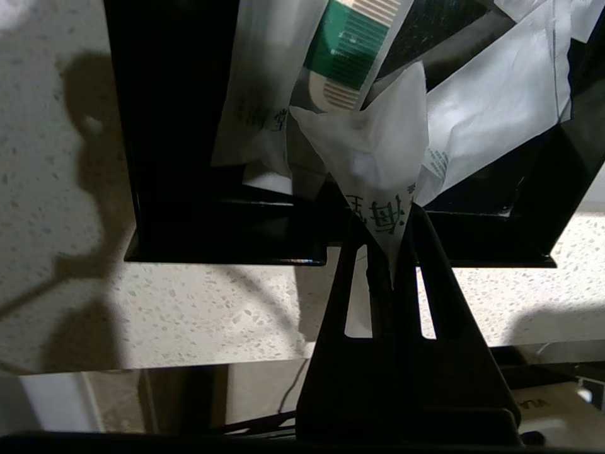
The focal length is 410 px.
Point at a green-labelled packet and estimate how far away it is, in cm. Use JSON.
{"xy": [346, 44], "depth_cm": 17.4}
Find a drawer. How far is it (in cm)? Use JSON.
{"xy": [171, 188], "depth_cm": 20.1}
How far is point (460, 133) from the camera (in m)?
0.194
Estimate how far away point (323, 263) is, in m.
0.195
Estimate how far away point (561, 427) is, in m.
0.408
